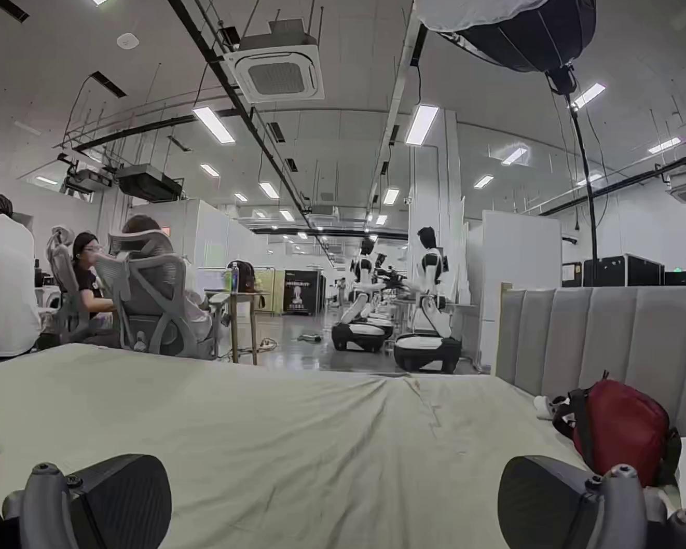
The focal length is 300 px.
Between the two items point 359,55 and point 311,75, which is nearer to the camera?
point 311,75

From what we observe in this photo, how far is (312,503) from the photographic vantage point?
1.051 feet

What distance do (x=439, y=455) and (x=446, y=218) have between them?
19.741 ft

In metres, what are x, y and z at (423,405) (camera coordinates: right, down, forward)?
(0.222, 0.352, 0.732)

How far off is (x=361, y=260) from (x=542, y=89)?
480.2 cm

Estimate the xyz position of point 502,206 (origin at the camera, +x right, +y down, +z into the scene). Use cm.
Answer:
(386.9, -174.6, 651.5)

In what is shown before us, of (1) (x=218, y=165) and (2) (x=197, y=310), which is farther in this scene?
(1) (x=218, y=165)

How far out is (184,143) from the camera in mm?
6342

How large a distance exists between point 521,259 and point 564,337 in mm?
2590

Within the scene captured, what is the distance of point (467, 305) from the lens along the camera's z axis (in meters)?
3.342

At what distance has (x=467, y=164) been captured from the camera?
6.435 metres

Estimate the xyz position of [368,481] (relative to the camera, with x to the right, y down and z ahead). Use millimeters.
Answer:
(42, 320, 382)

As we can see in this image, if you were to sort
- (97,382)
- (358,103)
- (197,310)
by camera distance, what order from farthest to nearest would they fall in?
(358,103), (197,310), (97,382)

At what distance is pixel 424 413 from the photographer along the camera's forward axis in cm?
67.7

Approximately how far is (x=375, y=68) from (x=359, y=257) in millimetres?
3458

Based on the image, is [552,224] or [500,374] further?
[552,224]

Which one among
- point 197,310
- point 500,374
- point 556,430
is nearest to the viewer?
point 556,430

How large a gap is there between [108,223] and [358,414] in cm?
800.1

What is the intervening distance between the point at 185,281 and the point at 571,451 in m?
1.430

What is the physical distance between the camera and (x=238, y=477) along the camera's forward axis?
36.1 centimetres

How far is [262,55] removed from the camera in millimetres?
2560

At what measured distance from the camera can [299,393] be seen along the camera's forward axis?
2.591ft

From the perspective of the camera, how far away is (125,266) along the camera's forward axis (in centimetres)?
100.8
